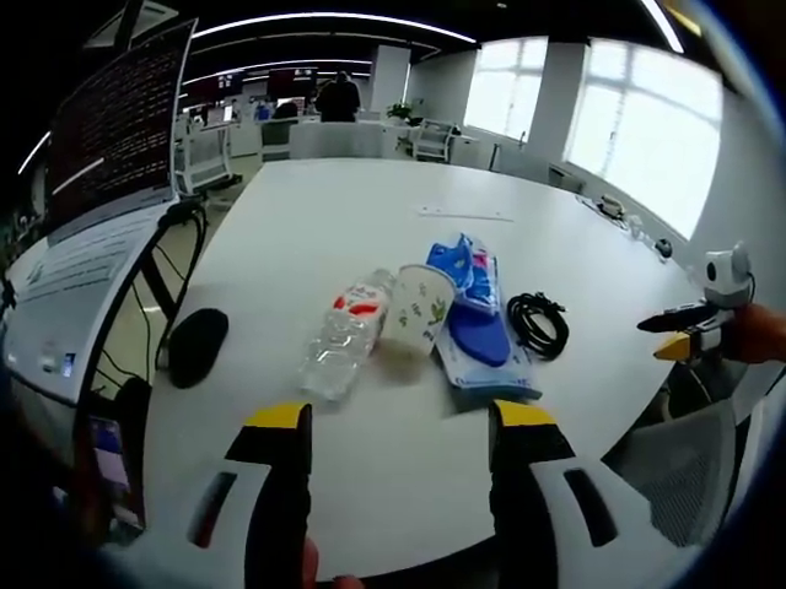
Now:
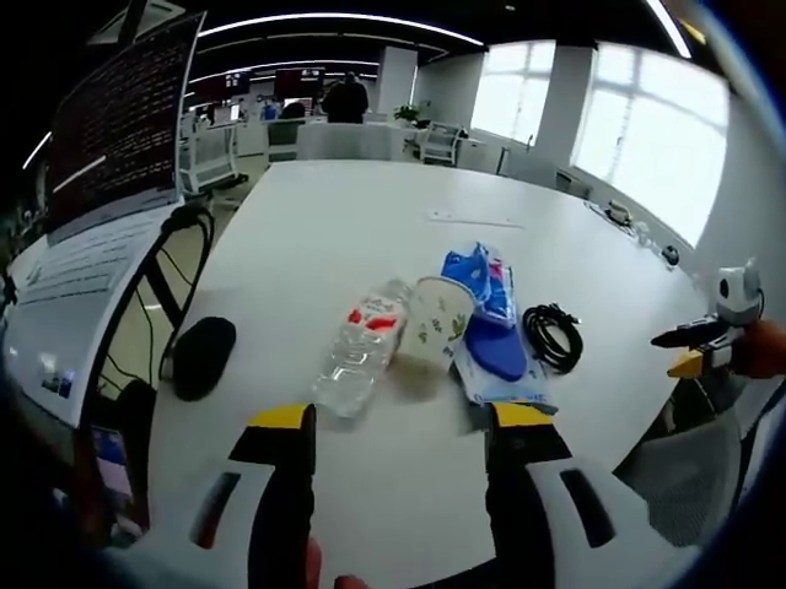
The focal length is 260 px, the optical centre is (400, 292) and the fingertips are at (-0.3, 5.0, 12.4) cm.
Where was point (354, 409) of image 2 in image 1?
[339, 391]
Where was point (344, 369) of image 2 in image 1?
[328, 352]
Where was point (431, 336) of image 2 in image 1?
[411, 320]
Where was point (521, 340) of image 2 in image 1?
[505, 327]
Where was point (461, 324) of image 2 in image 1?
[440, 309]
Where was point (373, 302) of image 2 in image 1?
[358, 290]
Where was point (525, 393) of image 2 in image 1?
[508, 377]
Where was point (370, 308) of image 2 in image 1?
[353, 295]
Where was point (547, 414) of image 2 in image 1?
[532, 399]
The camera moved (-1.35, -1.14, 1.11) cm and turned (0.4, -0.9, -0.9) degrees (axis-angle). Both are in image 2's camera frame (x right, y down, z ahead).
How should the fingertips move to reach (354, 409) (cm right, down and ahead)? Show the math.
In image 1: (339, 391)
Lens distortion: too large to triangulate
Depth by eye ≈ 21.3 cm
Right of the camera ≈ -4.1 cm
Down from the camera ≈ 10.4 cm
Offset = (right, down, depth) - fingertips = (-4.1, 10.4, 21.3) - (-0.3, 5.0, 12.4) = (-3.8, 5.4, 8.9) cm
Between the fingers? no
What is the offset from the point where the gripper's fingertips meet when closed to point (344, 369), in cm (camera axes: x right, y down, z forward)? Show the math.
In image 1: (328, 352)
Lens distortion: too large to triangulate
Depth by eye ≈ 22.8 cm
Right of the camera ≈ -5.1 cm
Down from the camera ≈ 7.1 cm
Offset = (right, down, depth) - fingertips = (-5.1, 7.1, 22.8) - (-0.3, 5.0, 12.4) = (-4.8, 2.1, 10.4) cm
Between the fingers? no
